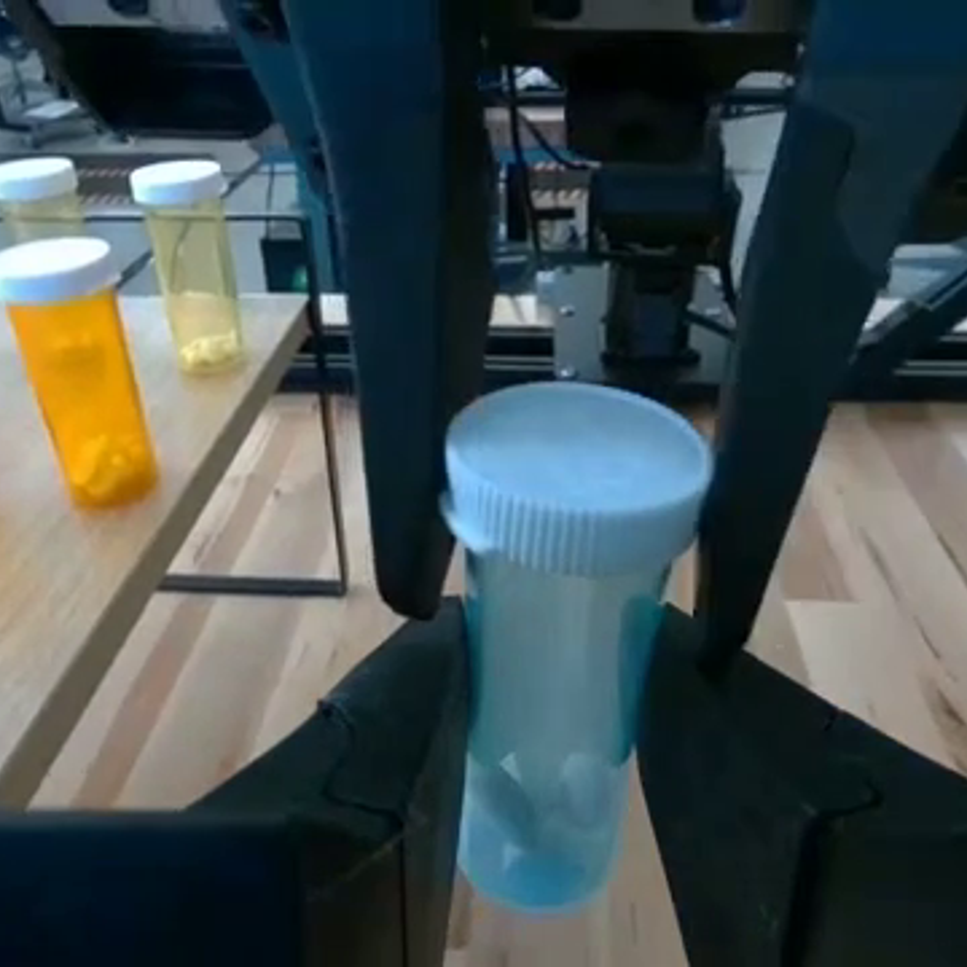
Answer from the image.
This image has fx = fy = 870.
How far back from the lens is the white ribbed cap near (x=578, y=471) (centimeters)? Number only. 8
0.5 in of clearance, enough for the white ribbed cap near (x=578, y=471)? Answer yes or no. no
